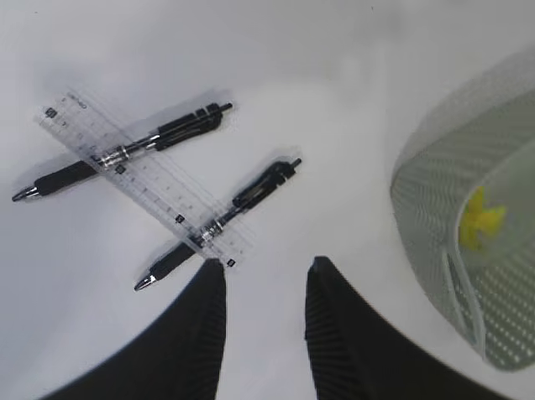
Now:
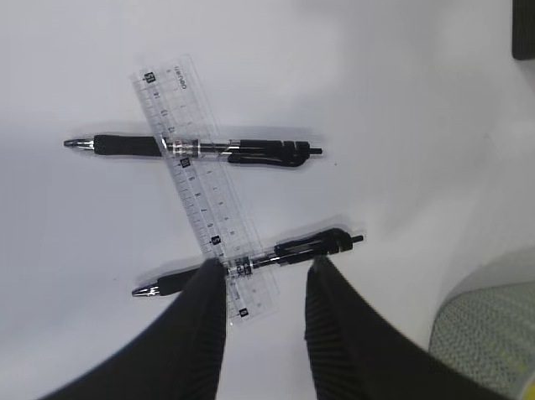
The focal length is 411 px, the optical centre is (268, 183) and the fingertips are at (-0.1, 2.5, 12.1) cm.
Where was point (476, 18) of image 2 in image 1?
out of view
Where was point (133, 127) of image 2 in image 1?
[61, 159]
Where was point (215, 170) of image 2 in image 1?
[148, 164]
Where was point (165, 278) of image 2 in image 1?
[156, 266]
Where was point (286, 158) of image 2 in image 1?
[203, 125]
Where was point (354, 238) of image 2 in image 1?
[293, 164]
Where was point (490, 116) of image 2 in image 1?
out of view
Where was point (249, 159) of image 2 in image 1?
[173, 141]
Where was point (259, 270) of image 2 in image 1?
[227, 225]
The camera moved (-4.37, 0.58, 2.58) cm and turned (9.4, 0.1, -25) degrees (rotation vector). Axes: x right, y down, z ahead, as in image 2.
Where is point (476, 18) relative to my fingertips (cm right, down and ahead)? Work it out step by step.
Match in image 1: out of view, so can't triangulate
Depth by eye ≈ 26.6 cm
Right of the camera ≈ 13.3 cm
Down from the camera ≈ -10.6 cm
Offset = (right, down, depth) − fingertips = (13.3, -10.6, 26.6) − (-0.1, 2.5, 12.1) = (13.4, -13.1, 14.5) cm
Is that point where the fingertips would close? no
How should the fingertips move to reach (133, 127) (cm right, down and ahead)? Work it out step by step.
Match in image 1: (61, 159)
Lens distortion: small
With the camera's turn undone = (61, 159) rotated by (-9.4, -0.1, 25) degrees = (78, 140)
Disparity in x = 78 − 133 = -55 px
Pixels from centre = 78 − 268 = -190 px
Depth = (focal length × move right − pixels from centre × move ahead) / disparity = (411 × (-4.37) − (-190) × 2.58) / (-55) = (-1796.07 − (-490.2)) / (-55) = -1305.87 / (-55) = 23.7 cm
Right of the camera = (x − centre x) × depth / focal length = (133 − 268) × 23.7 / 411 = -7.8 cm
Down from the camera = (y − centre y) × depth / focal length = (127 − 183) × 23.7 / 411 = -3.2 cm
Offset = (right, down, depth) − fingertips = (-7.8, -3.2, 23.7) − (-0.1, 2.5, 12.1) = (-7.7, -5.7, 11.6) cm
Is that point where the fingertips would close? no
